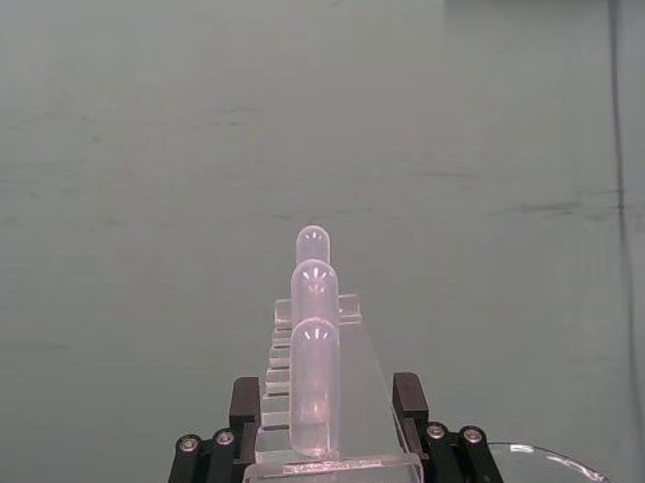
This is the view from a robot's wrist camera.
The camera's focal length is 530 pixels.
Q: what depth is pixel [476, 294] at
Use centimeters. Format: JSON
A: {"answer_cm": 75.8}
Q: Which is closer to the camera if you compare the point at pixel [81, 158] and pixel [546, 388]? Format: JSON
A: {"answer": "point at pixel [81, 158]"}
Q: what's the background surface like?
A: it's a plain grey-green surface with some scuff marks and a dark line down the right side.
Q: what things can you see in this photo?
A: there are three clear, round-topped tubes, a clear plastic rack and a pair of black gripper fingers.
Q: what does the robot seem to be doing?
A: gripping or moving a clear rack
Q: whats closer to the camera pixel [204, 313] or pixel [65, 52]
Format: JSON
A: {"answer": "pixel [65, 52]"}
